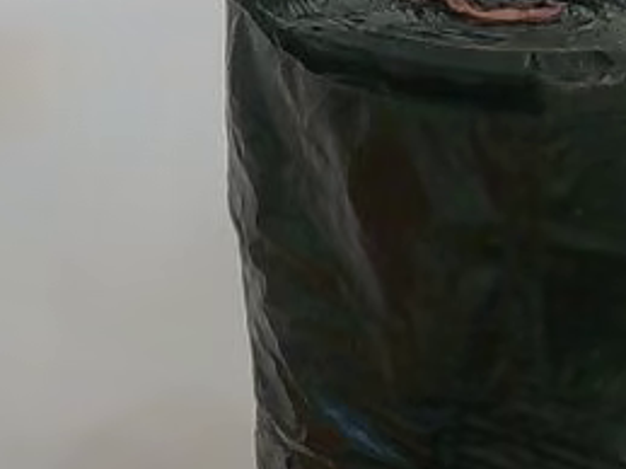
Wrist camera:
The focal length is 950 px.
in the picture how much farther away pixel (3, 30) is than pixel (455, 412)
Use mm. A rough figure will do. 119 millimetres
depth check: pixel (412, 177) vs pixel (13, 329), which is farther pixel (13, 329)
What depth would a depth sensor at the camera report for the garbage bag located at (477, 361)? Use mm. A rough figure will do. 85 millimetres
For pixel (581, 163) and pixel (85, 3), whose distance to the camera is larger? pixel (85, 3)
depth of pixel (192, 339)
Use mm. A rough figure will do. 226 millimetres
